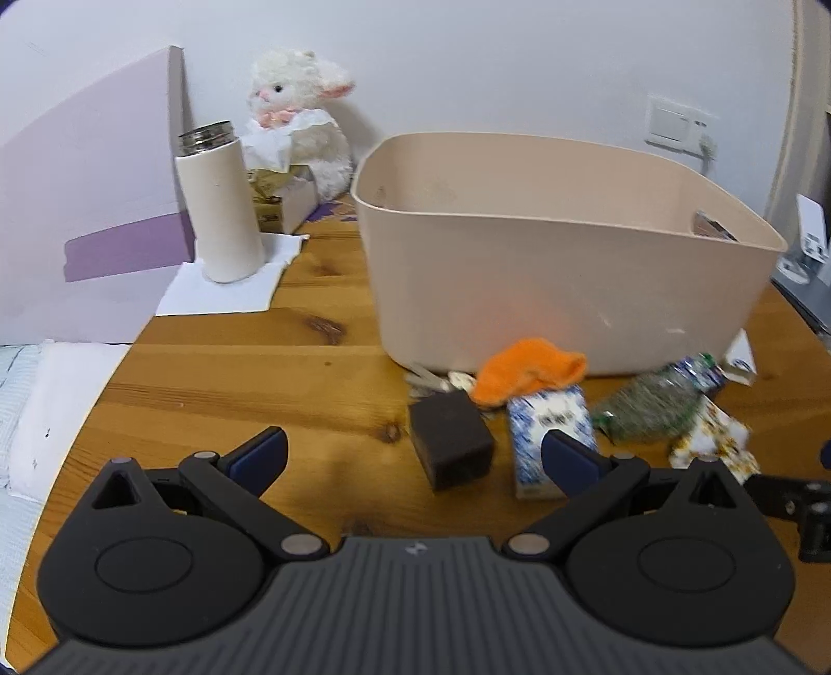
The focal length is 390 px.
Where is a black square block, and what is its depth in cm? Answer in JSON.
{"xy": [451, 436], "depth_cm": 18.4}
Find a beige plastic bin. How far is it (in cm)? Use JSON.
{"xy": [494, 240], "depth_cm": 17.7}
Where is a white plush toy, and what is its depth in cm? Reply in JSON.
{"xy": [290, 130], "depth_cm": 42.1}
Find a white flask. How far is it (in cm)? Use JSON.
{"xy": [209, 162], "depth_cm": 27.5}
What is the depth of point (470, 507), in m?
0.187
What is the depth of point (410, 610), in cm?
4.5
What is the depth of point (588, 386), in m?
0.245
